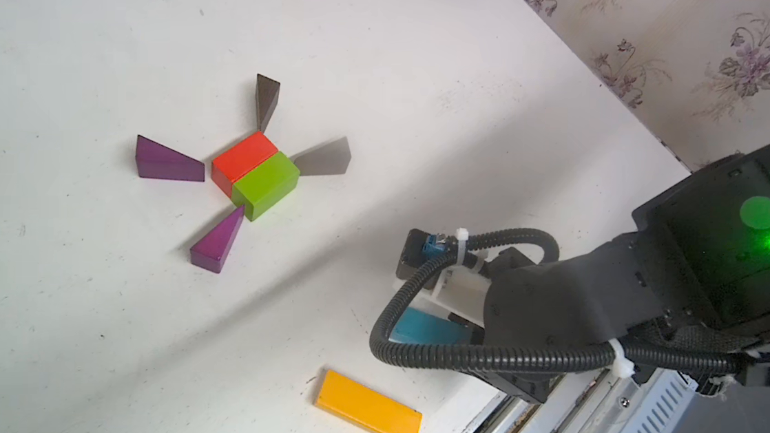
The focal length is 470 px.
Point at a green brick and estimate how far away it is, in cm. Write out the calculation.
Position in the image: (274, 177)
Endpoints: (239, 206), (292, 163)
Apparent span = √((292 − 239)² + (206 − 163)²) = 68 px
Actual span ≈ 6.4 cm
Distance = focal length × actual span / apparent span = 470 × 6.4 / 68 = 44.2 cm
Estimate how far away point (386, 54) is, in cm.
59.8
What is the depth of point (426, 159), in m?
0.542
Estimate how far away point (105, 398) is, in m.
0.352
